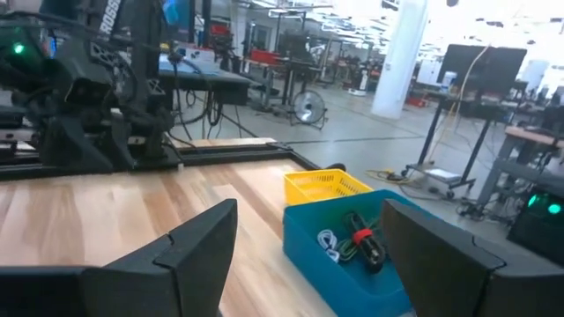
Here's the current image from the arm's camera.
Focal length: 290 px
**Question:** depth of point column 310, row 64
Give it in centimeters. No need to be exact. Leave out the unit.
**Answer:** 492

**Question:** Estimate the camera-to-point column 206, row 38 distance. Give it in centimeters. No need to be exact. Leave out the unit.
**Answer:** 135

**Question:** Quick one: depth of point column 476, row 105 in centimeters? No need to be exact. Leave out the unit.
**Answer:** 274

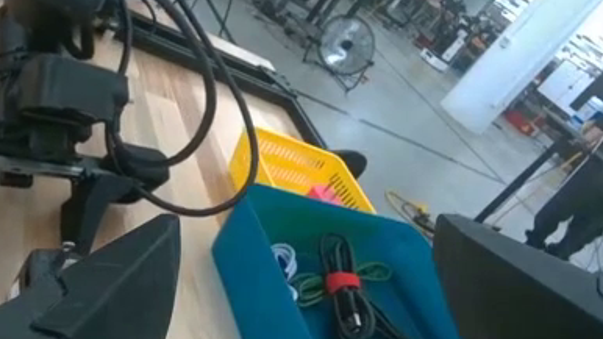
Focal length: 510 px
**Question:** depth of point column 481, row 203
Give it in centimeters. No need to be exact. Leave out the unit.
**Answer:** 430

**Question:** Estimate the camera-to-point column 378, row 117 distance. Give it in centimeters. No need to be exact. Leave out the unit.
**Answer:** 443

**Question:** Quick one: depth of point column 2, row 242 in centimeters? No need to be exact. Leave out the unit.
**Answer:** 31

